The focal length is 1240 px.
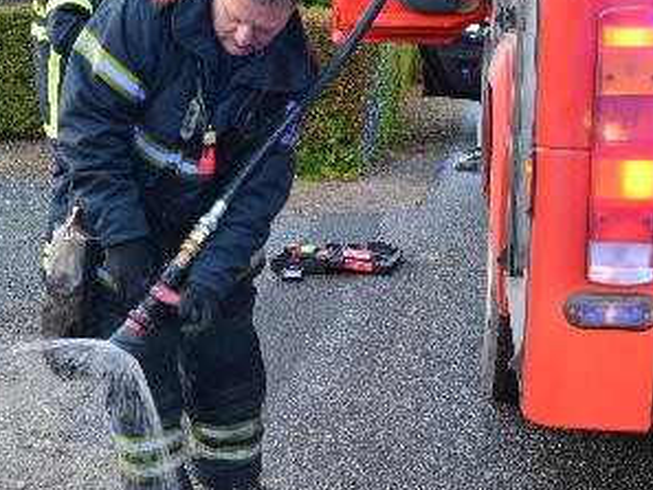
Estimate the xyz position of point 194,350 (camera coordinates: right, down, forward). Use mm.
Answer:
(-377, 301, 3522)

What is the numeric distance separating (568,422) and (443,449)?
1.43 m

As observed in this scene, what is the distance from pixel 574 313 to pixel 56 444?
221 centimetres

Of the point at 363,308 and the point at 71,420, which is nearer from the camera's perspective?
the point at 71,420

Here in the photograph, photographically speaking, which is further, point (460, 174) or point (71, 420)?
point (460, 174)

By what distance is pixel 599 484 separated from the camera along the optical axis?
4086mm

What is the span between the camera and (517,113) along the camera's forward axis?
3414mm

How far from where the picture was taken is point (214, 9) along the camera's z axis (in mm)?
3194

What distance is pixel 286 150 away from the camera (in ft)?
11.4

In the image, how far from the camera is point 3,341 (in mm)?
5824

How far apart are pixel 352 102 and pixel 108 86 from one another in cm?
770

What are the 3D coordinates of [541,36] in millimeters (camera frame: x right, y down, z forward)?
(475, -462, 2854)

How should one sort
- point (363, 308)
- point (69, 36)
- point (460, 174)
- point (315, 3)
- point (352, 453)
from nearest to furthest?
point (352, 453), point (69, 36), point (363, 308), point (460, 174), point (315, 3)

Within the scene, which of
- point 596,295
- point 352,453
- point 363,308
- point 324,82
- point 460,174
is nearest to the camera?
point 596,295

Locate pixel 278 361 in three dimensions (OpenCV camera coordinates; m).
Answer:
(-0.21, 0.51, 5.43)

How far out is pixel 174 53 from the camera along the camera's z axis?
321 centimetres

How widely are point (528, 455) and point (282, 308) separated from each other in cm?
227

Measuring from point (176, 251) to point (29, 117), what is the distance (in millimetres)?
10302

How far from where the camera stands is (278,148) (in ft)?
11.3

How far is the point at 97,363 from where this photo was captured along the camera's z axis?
11.6ft

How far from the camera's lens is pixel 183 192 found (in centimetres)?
341

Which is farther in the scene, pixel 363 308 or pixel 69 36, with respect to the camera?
pixel 363 308

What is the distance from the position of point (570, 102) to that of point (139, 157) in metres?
1.17
